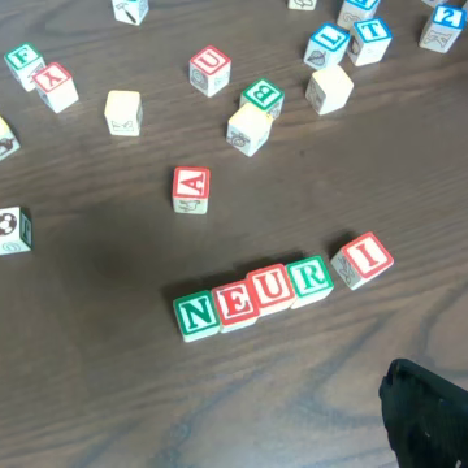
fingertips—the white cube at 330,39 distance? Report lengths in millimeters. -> I estimate 422 millimeters.
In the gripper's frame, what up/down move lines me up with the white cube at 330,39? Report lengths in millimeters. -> Move 63 millimeters up.
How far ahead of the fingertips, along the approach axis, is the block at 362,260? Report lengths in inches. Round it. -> It's 8 inches.
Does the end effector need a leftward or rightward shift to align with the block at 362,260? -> The block at 362,260? right.
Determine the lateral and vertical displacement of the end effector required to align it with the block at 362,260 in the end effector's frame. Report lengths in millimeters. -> Go 145 millimeters right and 88 millimeters down.
